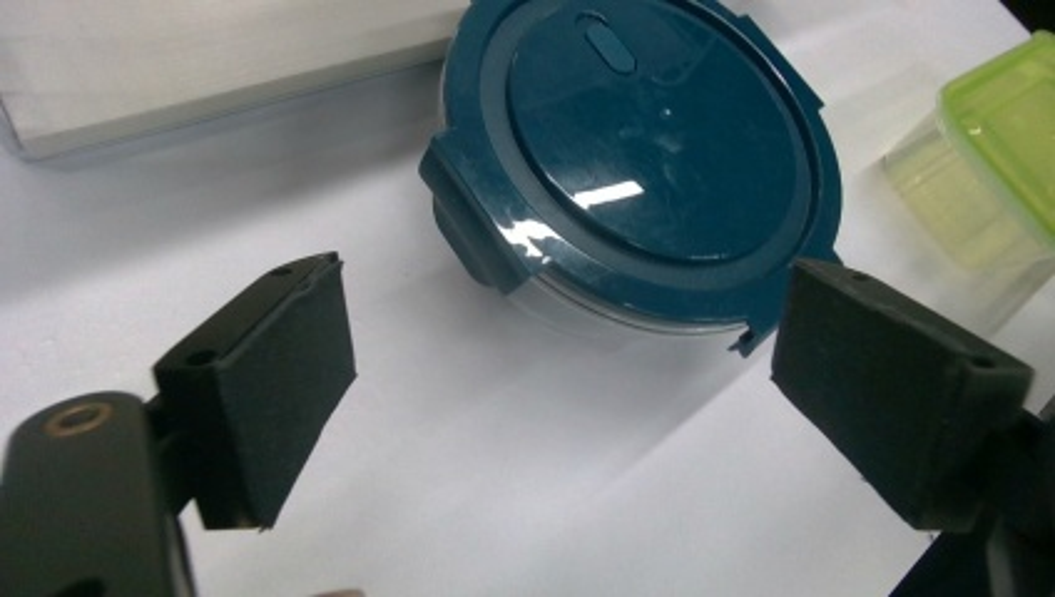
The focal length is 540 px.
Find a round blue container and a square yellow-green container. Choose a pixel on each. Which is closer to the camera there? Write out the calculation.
Round blue container: at (630, 167), depth ≈ 17.1 cm
Square yellow-green container: at (971, 165), depth ≈ 26.6 cm
Comparison: 17.1 < 26.6
Closer: round blue container
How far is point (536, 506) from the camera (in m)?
0.190
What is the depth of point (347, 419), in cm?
18.3
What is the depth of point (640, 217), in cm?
16.4
